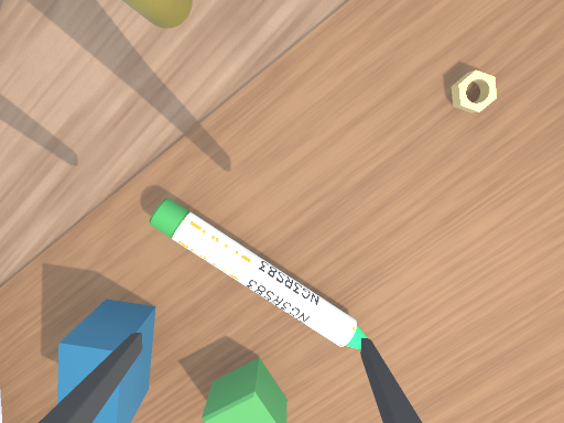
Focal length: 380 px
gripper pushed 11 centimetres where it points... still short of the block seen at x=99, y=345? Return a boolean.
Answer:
false
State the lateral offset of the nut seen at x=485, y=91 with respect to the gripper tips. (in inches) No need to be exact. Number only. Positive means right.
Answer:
4
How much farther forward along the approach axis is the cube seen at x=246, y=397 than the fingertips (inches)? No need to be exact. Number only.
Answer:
2
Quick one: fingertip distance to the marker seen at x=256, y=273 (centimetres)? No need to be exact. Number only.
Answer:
7
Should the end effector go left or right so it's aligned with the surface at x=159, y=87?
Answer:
left
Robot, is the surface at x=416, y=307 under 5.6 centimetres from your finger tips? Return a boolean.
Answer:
false
